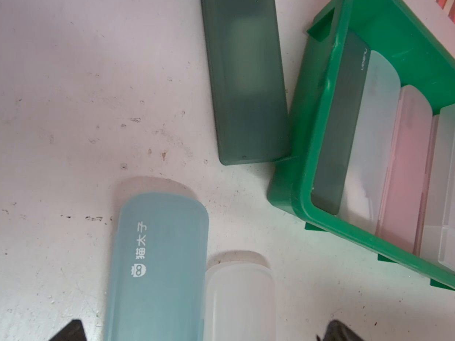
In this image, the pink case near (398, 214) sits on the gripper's right.
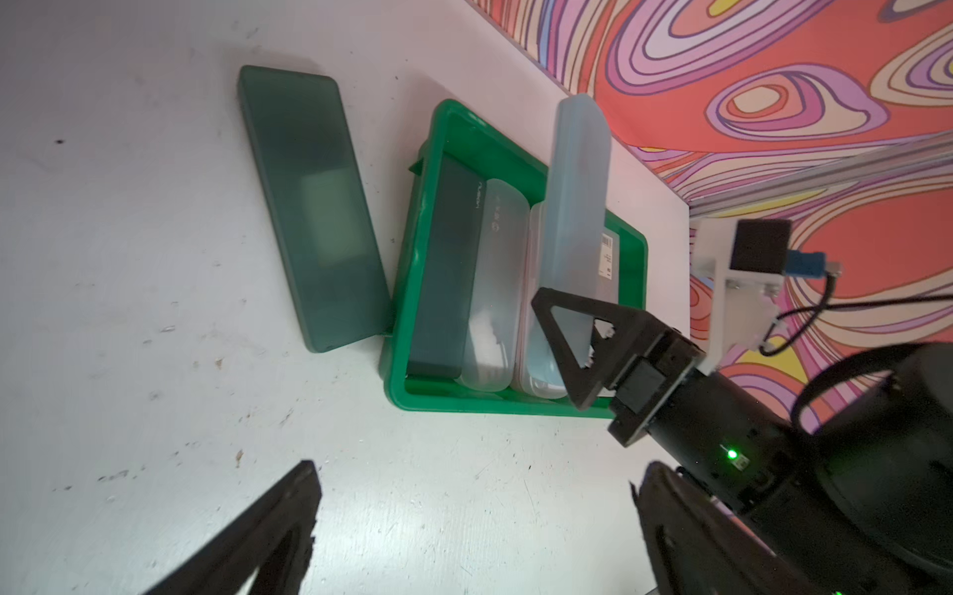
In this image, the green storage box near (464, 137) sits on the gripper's left.
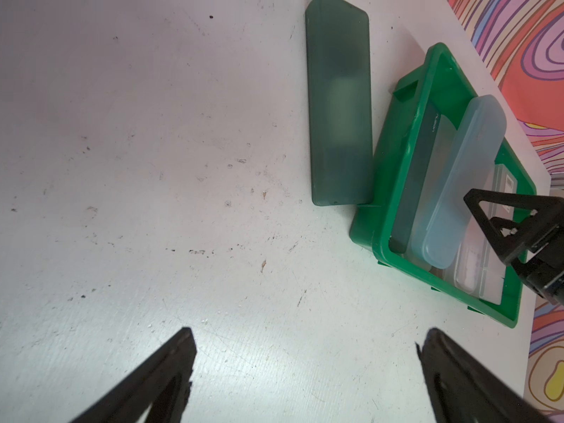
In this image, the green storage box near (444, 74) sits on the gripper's right.
